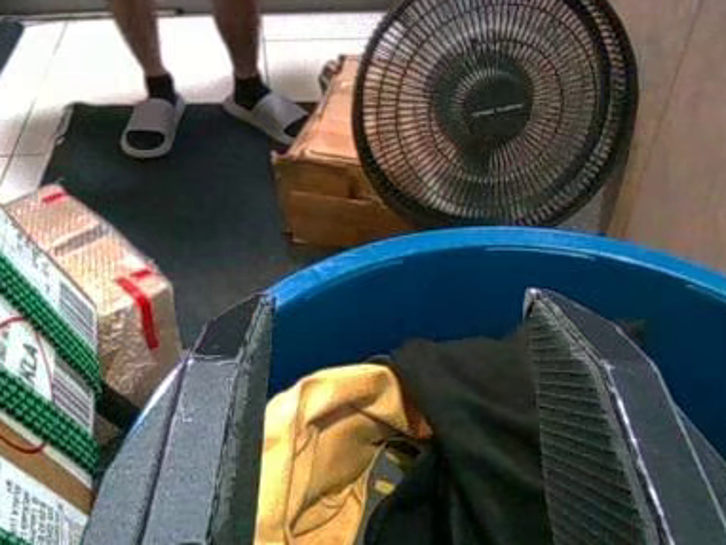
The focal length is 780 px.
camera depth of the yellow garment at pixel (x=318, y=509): 11.9 in
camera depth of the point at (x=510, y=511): 11.4 in
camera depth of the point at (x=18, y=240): 12.5 in
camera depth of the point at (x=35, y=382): 11.3 in
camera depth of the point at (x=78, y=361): 12.9 in
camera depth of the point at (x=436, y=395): 11.8 in
